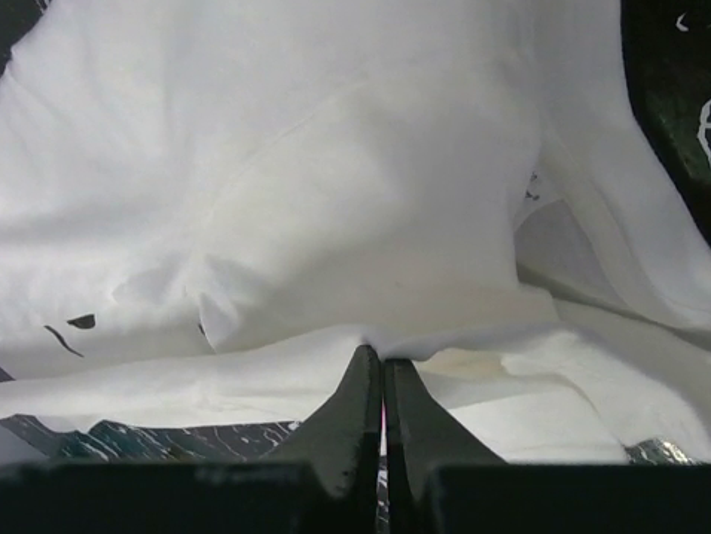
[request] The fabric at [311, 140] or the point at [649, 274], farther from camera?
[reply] the fabric at [311, 140]
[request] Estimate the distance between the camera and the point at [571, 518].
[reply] ~3.1 cm
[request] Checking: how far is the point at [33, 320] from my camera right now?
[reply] ~44.6 cm
